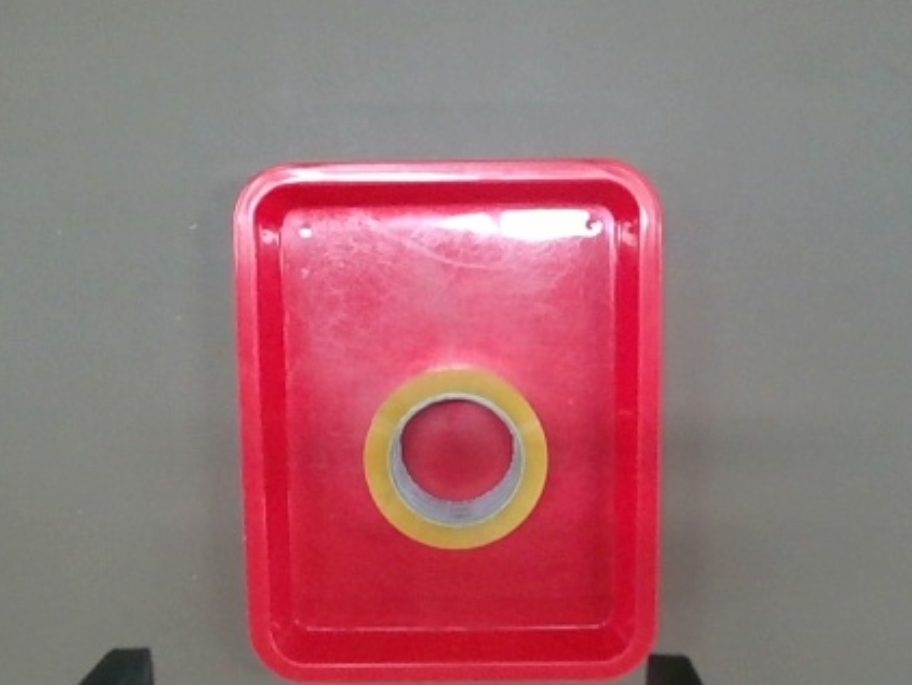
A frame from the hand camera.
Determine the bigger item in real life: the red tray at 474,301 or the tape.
The red tray.

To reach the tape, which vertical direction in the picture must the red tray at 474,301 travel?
Down.

